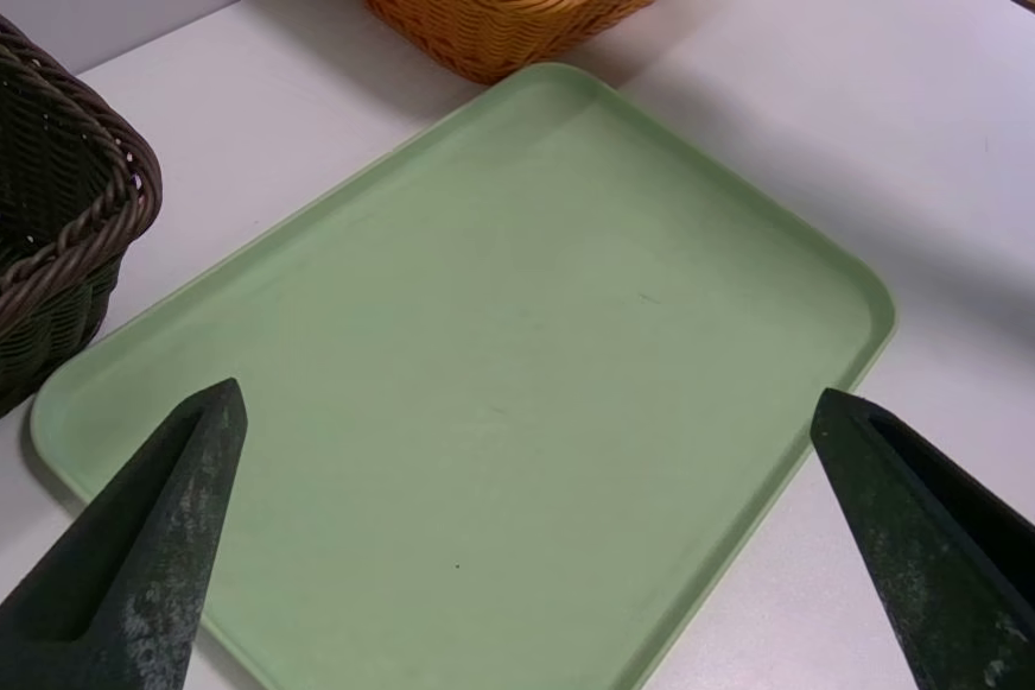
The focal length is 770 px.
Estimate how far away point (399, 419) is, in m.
0.35
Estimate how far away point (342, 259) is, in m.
0.39
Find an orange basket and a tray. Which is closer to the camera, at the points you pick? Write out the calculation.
Orange basket: pixel (487, 37), depth ≈ 43.4 cm
Tray: pixel (534, 336), depth ≈ 38.7 cm
Comparison: 38.7 < 43.4
Answer: tray
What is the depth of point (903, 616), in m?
0.10
